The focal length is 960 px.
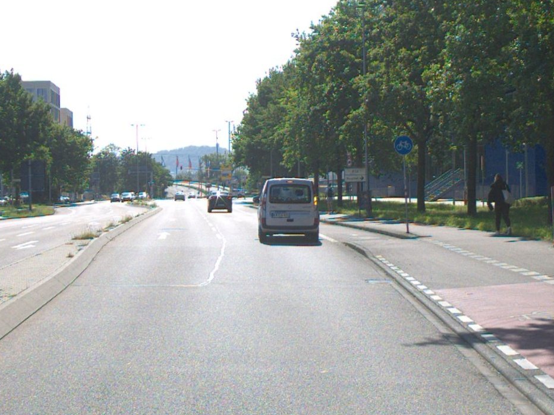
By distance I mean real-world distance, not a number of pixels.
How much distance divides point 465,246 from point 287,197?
6684mm

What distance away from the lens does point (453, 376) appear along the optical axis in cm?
787

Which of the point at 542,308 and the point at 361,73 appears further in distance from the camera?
the point at 361,73

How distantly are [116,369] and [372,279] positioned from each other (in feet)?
29.9

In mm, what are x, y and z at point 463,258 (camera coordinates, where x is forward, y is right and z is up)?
(19101, 3715, -971)

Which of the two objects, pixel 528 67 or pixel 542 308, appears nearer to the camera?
pixel 542 308

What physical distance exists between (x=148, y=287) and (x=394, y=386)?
784 centimetres

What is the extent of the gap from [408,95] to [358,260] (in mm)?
25352

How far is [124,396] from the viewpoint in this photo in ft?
23.0

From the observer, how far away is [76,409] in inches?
260

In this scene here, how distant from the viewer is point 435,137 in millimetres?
50371

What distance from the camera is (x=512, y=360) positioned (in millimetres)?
8534

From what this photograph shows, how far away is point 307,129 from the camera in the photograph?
7277 centimetres

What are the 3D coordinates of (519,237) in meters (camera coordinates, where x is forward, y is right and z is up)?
(24.13, 6.09, -0.71)

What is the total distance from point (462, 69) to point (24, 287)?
977 inches

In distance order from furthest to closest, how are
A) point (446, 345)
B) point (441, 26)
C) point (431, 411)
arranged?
1. point (441, 26)
2. point (446, 345)
3. point (431, 411)

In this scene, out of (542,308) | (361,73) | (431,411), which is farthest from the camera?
(361,73)

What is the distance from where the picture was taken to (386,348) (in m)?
9.30

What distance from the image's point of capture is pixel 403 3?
4670 centimetres

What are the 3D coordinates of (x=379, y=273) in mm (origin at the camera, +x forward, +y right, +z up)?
(17643, 1876, -1160)

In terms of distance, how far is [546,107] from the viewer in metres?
34.6

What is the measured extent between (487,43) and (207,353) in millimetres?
29196

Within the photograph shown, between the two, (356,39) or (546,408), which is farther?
(356,39)
